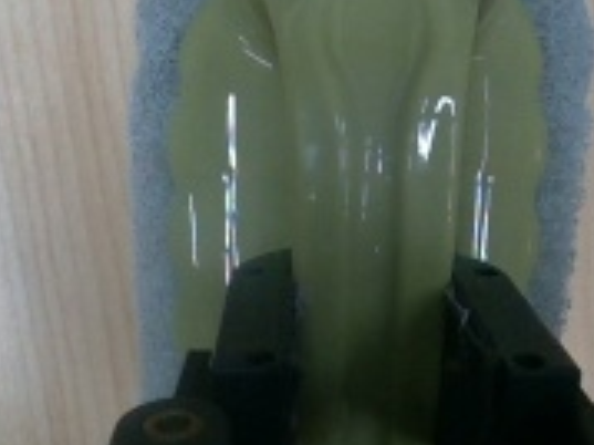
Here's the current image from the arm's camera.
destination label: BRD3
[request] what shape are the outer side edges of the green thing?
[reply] wavy, gently scalloped
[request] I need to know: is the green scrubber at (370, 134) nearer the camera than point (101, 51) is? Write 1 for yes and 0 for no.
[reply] 1
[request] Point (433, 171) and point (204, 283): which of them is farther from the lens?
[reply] Point (204, 283)
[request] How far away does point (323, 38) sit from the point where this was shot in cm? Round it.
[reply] 9 cm
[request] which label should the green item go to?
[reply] it should go to BRD3.
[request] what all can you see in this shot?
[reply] there's a shiny green piece with a rough grey-blue pad around its edges, black gripper jaws, and a pale wooden surface.
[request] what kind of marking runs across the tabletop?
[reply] light wood grain lines
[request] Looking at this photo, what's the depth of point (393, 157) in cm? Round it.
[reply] 9 cm
